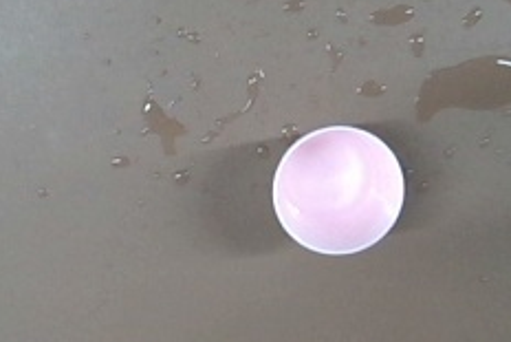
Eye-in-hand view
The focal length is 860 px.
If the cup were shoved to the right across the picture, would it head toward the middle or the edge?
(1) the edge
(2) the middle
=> 1
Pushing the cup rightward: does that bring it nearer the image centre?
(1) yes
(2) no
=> 2
